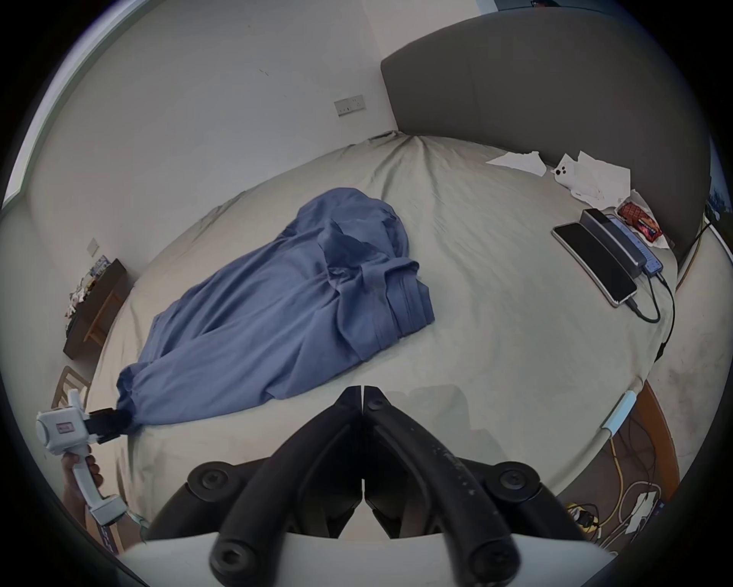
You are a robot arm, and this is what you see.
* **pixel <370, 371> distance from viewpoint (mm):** 199
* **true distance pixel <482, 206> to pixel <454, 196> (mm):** 68
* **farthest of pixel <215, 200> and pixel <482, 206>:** pixel <215, 200>
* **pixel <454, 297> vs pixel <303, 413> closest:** pixel <303, 413>
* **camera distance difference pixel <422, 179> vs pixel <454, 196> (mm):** 88
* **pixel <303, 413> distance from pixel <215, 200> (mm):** 1423
